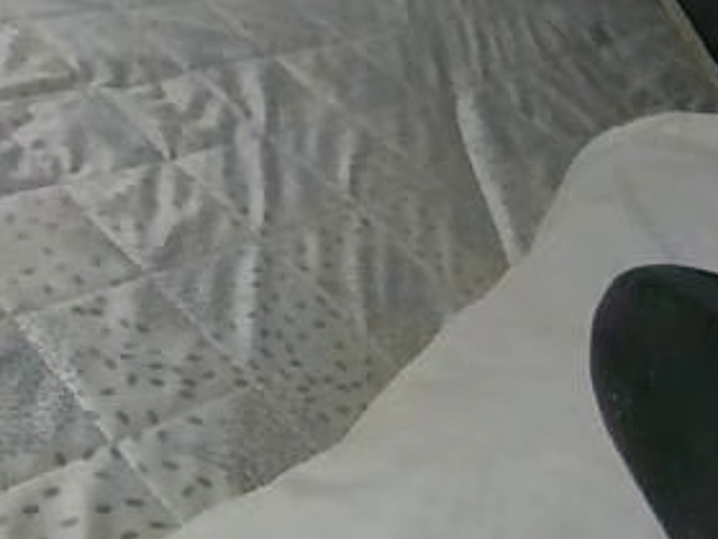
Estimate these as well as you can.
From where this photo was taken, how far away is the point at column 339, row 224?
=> 747 millimetres
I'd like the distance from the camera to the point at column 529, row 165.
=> 899 millimetres
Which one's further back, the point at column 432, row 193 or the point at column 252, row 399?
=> The point at column 432, row 193
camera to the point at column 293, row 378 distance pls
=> 616 millimetres
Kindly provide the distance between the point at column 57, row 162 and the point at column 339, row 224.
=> 200 millimetres
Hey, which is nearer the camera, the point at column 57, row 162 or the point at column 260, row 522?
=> The point at column 260, row 522
